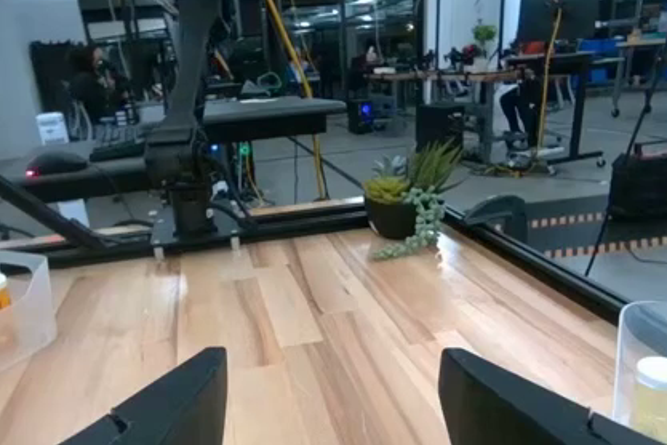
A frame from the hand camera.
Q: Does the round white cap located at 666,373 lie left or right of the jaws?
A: Pretty sure it's right.
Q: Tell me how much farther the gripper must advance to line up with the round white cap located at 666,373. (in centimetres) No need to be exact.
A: About 15 cm, forward only.
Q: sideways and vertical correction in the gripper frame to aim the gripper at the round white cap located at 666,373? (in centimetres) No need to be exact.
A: The gripper should go 20 cm to the right and 9 cm down.
